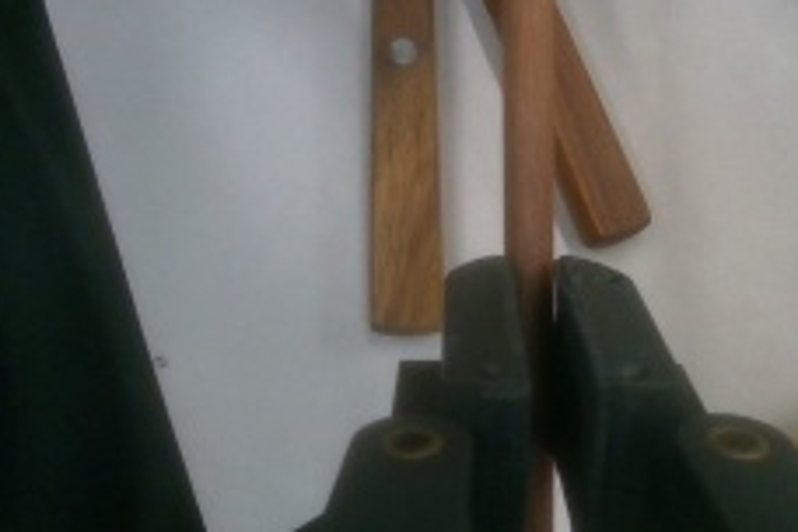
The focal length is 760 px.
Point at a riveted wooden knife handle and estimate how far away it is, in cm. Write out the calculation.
Position in the image: (407, 302)
Endpoints: (372, 103), (435, 103)
Apparent size = 435 - 372 = 63 px
True size: about 1.4 cm
Depth = focal length * true size / apparent size = 760 * 1.4 / 63 = 16.9 cm
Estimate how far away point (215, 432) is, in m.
0.17
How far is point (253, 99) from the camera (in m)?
0.18
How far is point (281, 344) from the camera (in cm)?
17.1
